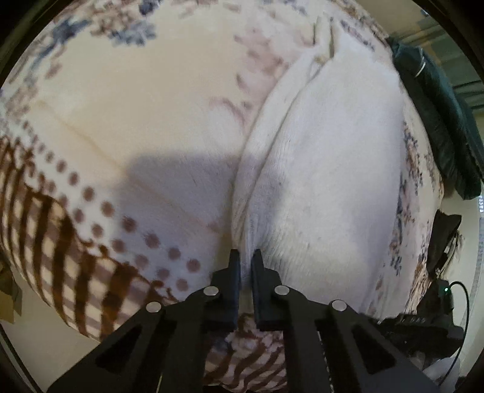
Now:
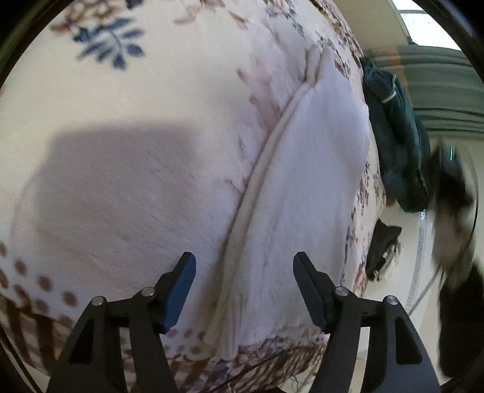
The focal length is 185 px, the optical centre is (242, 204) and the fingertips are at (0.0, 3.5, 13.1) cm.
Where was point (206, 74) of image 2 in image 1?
[204, 40]
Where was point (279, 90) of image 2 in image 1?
[280, 47]
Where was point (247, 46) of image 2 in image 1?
[242, 21]
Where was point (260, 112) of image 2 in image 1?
[260, 61]
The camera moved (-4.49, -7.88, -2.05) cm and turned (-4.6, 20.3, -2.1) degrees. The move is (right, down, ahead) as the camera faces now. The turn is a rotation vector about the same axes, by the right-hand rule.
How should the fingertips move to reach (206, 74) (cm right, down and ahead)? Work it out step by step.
In image 1: (204, 40)
Lens distortion: too large to triangulate
Estimated depth: about 11.7 cm
Right of the camera: about -2.8 cm
Down from the camera: about -10.3 cm
Offset = (right, down, depth) - fingertips = (-2.8, -10.3, 11.7) - (0.0, 3.5, 13.1) = (-2.8, -13.8, -1.4) cm
Would the fingertips close on that exact spot? no
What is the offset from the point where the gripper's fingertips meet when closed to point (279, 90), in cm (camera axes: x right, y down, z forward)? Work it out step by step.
In image 1: (280, 47)
Lens distortion: too large to triangulate
Estimated depth: about 18.0 cm
Right of the camera: about 4.2 cm
Down from the camera: about -13.1 cm
Offset = (right, down, depth) - fingertips = (4.2, -13.1, 18.0) - (0.0, 3.5, 13.1) = (4.2, -16.6, 4.9) cm
Would the fingertips close on that exact spot? no
